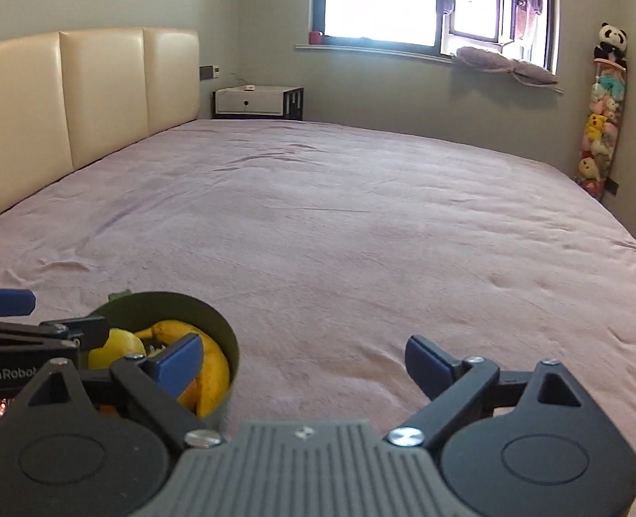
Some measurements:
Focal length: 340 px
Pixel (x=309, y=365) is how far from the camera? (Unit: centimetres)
That's 40.0 centimetres.
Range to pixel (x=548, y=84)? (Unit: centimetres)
The depth is 169.6 centimetres.
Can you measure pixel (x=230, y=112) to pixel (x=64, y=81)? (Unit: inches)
That's roughly 48.7 inches.
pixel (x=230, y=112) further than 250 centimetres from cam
No
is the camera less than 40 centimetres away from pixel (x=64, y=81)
No
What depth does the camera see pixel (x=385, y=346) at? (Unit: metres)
Depth: 0.426 metres.
